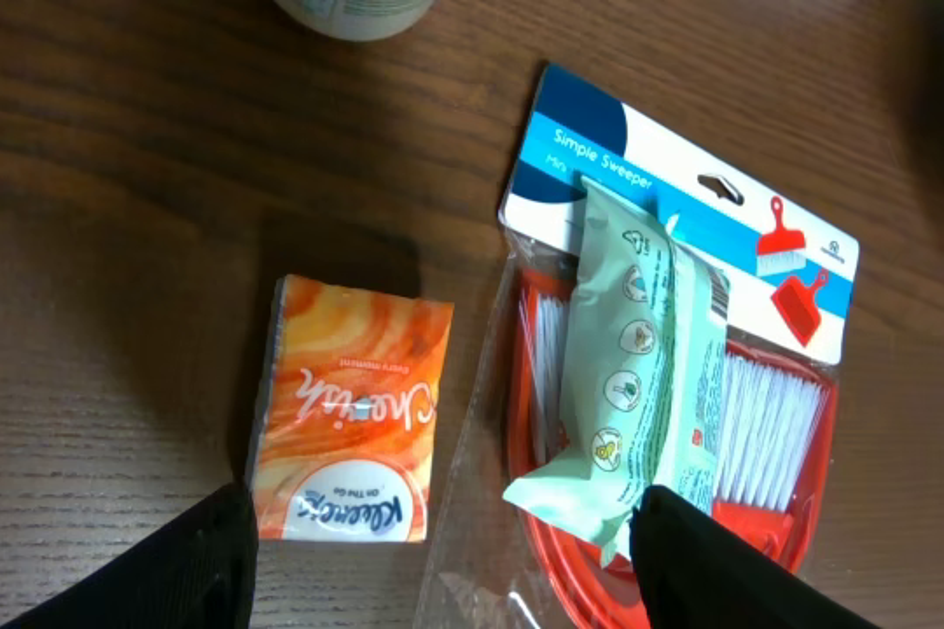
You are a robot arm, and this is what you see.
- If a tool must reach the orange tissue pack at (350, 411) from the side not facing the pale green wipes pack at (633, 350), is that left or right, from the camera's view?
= left
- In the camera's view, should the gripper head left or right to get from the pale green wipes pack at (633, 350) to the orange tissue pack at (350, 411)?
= left
